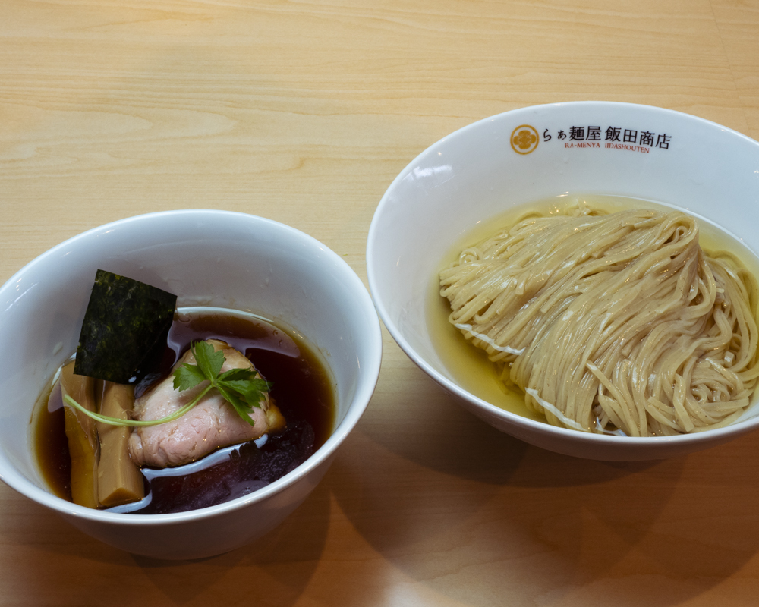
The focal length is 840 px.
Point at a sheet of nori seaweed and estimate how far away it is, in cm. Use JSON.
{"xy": [121, 327], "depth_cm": 35.7}
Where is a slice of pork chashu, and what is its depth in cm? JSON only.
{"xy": [196, 421], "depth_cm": 34.4}
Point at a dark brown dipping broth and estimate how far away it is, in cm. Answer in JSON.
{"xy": [249, 460], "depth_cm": 34.4}
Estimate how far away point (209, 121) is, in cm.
51.5
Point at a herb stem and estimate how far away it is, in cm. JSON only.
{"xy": [137, 421], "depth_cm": 33.9}
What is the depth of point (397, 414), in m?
0.394
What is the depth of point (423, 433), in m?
0.387
